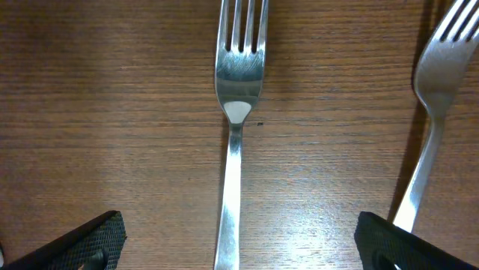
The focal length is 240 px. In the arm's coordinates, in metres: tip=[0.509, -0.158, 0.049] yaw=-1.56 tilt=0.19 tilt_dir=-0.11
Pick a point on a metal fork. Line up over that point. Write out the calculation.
Metal fork: pixel (444, 59)
Spot straight below the gripper: (235, 171)
Offset right in the image ~ 0.111 m
Offset up in the image ~ 0.065 m
Image right, in the arm's axes = (cos(yaw), sin(yaw)) = (cos(-1.56), sin(-1.56)) = (0.011, -1.000)
Image up, in the arm's axes = (-sin(yaw), cos(yaw)) = (1.000, 0.011)
Move = offset right * image right + offset up * image up = 0.111 * (0.011, -1.000) + 0.065 * (1.000, 0.011) = (0.066, -0.110) m
Target = tip + move = (0.509, -0.158) + (0.066, -0.110) = (0.575, -0.268) m
Distance to move = sqrt(0.066**2 + (-0.110)**2) = 0.128 m
Lined up to begin with (within 0.02 m)? 0.128 >= 0.02, so no
